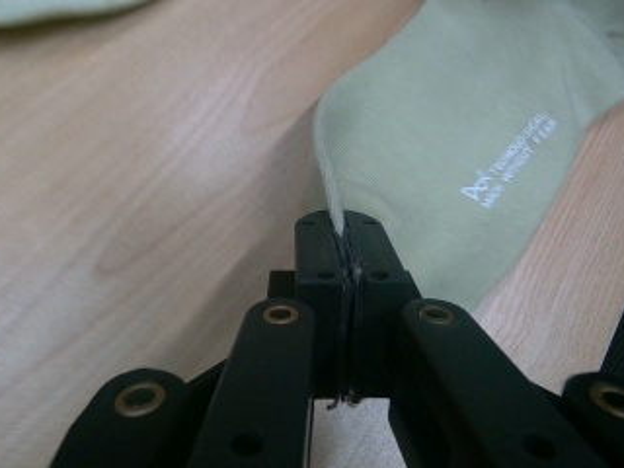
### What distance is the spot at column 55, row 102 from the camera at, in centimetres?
12.4 centimetres

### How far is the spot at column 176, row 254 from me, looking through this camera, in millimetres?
115 millimetres

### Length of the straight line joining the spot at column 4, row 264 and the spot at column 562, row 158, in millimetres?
169 millimetres

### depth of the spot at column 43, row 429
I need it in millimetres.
95 millimetres

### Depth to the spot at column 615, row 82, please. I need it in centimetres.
16.6 centimetres

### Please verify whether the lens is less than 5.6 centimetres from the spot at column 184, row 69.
no

